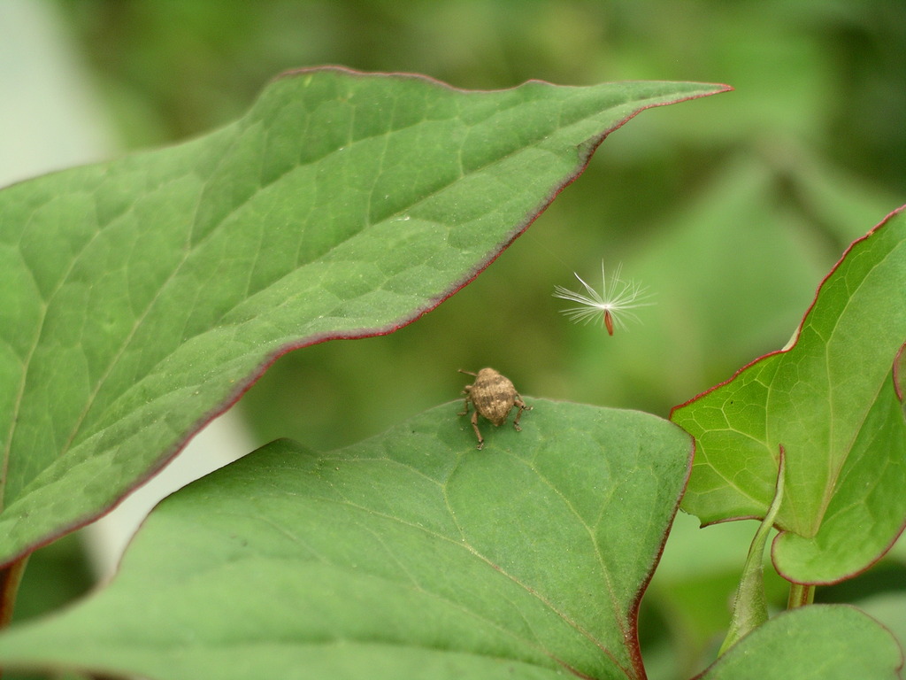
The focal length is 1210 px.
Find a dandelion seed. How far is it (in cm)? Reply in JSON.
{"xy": [605, 301], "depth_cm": 11.4}
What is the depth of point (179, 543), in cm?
7.1
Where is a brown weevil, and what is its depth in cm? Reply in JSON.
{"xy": [492, 400], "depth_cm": 9.2}
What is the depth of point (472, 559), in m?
0.08
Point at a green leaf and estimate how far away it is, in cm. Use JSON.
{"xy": [754, 575], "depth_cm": 8.0}
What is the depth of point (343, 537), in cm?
7.6
